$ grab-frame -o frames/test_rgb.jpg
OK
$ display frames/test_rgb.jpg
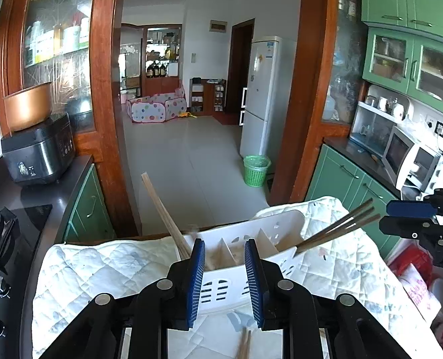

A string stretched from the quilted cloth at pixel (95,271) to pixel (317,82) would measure 1.3 m.
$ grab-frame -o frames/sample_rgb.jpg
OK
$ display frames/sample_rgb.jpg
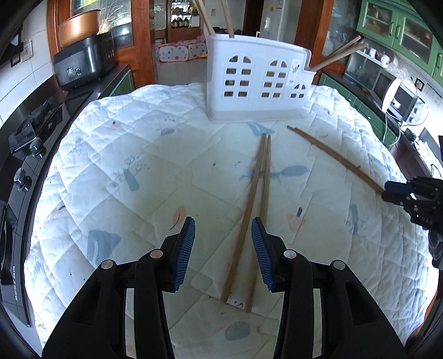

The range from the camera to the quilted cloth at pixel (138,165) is 0.2 m.
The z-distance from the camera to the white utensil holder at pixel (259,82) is 0.2 m.
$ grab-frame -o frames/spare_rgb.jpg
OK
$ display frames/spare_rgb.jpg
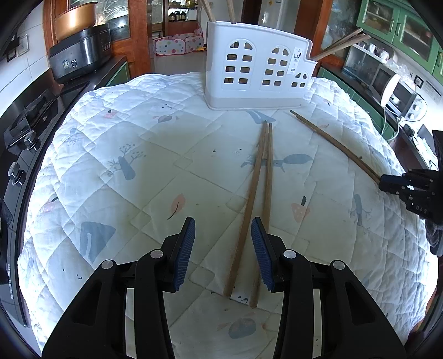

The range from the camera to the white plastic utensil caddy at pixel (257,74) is 0.2 m.
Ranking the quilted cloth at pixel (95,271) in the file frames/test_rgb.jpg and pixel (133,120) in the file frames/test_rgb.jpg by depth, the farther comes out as pixel (133,120) in the file frames/test_rgb.jpg.
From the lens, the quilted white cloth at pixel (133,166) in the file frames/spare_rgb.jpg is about 0.2 m away.
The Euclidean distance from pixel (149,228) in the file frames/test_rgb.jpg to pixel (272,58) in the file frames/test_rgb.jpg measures 1.8 m.
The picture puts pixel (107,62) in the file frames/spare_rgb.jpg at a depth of 0.6 m.
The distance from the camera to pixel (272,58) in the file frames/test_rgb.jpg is 1.6 m.
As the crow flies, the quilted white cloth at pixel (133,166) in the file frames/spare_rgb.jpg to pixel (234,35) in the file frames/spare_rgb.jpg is 0.2 m.
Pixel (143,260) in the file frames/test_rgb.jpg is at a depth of 0.4 m.
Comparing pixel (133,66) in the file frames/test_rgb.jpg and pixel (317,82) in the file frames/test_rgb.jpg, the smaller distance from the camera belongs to pixel (317,82) in the file frames/test_rgb.jpg.
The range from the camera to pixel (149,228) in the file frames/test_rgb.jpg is 1.5 m.
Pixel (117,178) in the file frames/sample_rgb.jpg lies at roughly 0.2 m from the camera.
